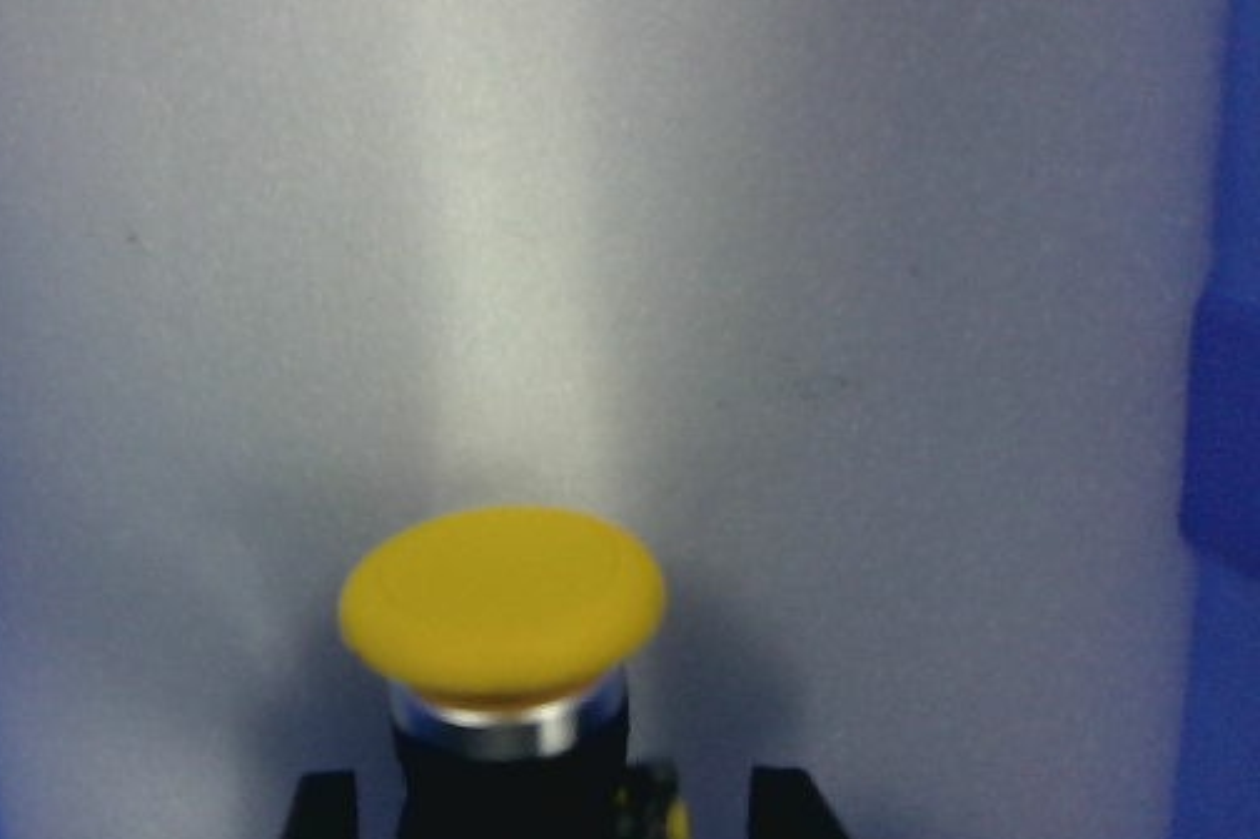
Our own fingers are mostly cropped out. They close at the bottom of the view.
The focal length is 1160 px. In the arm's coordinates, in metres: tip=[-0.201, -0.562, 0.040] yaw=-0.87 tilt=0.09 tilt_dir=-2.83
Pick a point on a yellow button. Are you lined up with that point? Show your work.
Yellow button: pixel (487, 605)
Going straight down, the gripper lands at: (552, 835)
Gap right in the picture ≈ -0.008 m
Gap up in the picture ≈ 0.038 m
Picture right, in the arm's axes = (cos(yaw), sin(yaw)) = (cos(-0.87), sin(-0.87)) = (0.645, -0.764)
Picture up, in the arm's axes = (-sin(yaw), cos(yaw)) = (0.764, 0.645)
Move = gap right × picture right + gap up × picture up = -0.008 × (0.645, -0.764) + 0.038 × (0.764, 0.645) = (0.024, 0.031) m
New position = tip + move = (-0.201, -0.562) + (0.024, 0.031) = (-0.177, -0.531) m
Distance to move = √(0.024² + 0.031²) = 0.039 m
Lined up (within 0.02 m)? 0.039 ≥ 0.02, so no
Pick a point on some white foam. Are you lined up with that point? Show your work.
White foam: pixel (719, 186)
Going straight down, the gripper lands at: (552, 835)
Gap right in the picture ≈ 0.022 m
Gap up in the picture ≈ 0.087 m
Picture right, in the arm's axes = (cos(yaw), sin(yaw)) = (cos(-0.87), sin(-0.87)) = (0.645, -0.764)
Picture up, in the arm's axes = (-sin(yaw), cos(yaw)) = (0.764, 0.645)
Move = gap right × picture right + gap up × picture up = 0.022 × (0.645, -0.764) + 0.087 × (0.764, 0.645) = (0.081, 0.039) m
New position = tip + move = (-0.201, -0.562) + (0.081, 0.039) = (-0.120, -0.523) m
Distance to move = √(0.081² + 0.039²) = 0.090 m
Lined up (within 0.02 m)? 0.090 ≥ 0.02, so no
